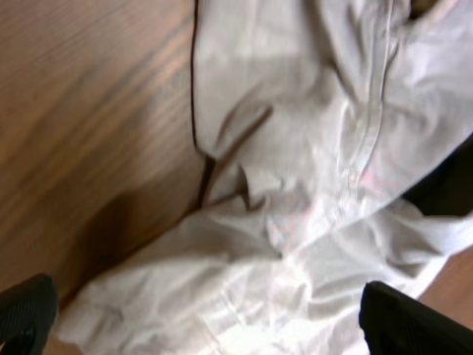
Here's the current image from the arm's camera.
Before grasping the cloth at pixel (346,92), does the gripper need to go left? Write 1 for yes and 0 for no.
0

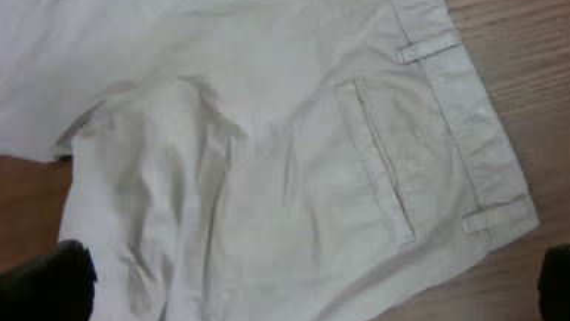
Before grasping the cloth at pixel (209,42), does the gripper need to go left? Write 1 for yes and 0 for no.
1

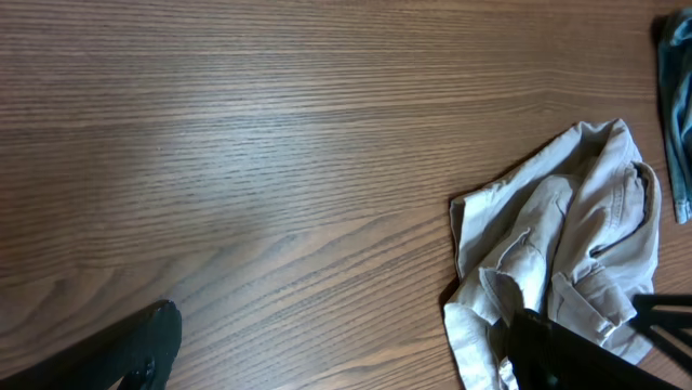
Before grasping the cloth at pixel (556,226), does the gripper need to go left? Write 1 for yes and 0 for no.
0

